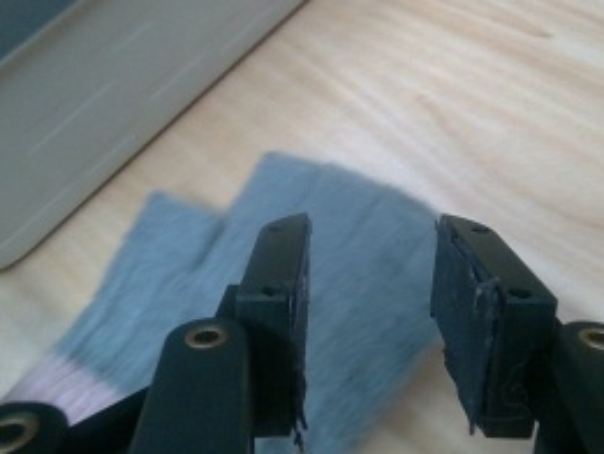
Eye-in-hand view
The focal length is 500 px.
(1) What's the range from the camera to the glove at pixel (355,246)?
Solution: 17.3 cm
(2) Can you tell how far the spot at pixel (480,63) is from the camera?
Solution: 21.0 cm
(3) I want to know how far the spot at pixel (52,84) is from the camera.
Solution: 16.9 cm
